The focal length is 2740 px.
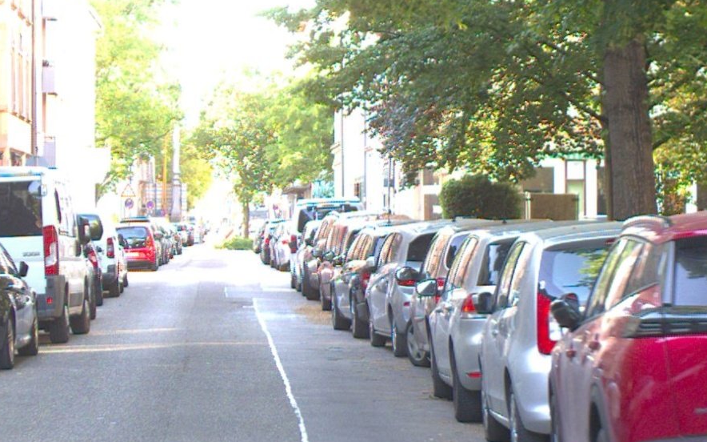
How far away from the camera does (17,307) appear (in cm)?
2739

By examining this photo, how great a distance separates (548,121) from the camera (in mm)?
57316

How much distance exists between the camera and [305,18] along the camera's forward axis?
2226 inches

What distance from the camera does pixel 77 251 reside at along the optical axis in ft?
109

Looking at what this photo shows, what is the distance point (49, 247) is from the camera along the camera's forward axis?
3315 centimetres

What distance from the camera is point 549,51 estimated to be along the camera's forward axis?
54.8 meters

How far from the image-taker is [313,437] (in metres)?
19.3

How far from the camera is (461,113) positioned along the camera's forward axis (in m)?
60.7
